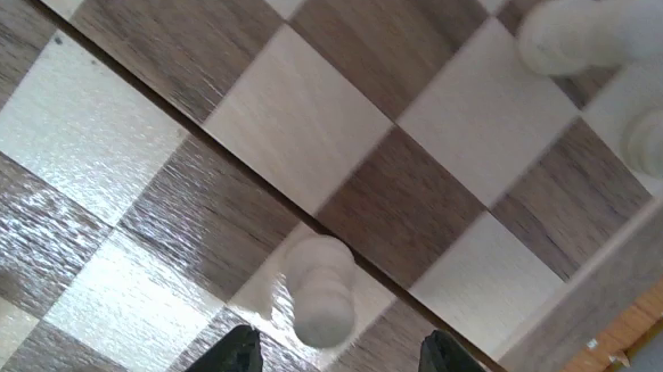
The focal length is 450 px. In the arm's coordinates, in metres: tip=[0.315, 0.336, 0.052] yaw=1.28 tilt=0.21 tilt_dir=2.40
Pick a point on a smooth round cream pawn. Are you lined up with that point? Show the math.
Smooth round cream pawn: at (319, 264)
Spot straight below the gripper: (341, 310)
Error right in the picture ≈ -0.006 m
Error up in the picture ≈ 0.016 m
Picture right, in the arm's axes = (cos(yaw), sin(yaw)) = (cos(1.28), sin(1.28)) = (0.287, 0.958)
Picture up, in the arm's axes = (-sin(yaw), cos(yaw)) = (-0.958, 0.287)
Move = error right · picture right + error up · picture up = -0.006 · (0.287, 0.958) + 0.016 · (-0.958, 0.287) = (-0.017, -0.001) m
New position = tip + move = (0.315, 0.336) + (-0.017, -0.001) = (0.298, 0.335) m
Length of the move = √((-0.017)² + (-0.001)²) = 0.017 m
Lined up (within 0.02 m)? 0.017 < 0.02, so yes
